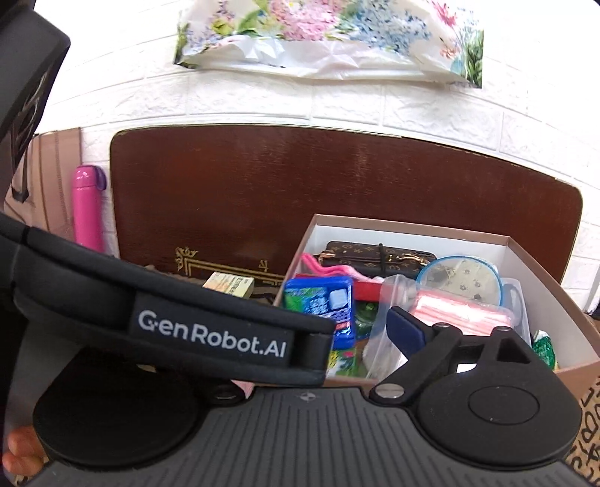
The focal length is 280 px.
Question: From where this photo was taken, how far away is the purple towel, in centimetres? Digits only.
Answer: No purple towel in this image

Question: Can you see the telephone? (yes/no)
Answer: No

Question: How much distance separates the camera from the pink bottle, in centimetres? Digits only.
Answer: 42.3

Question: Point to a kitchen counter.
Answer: Not in view

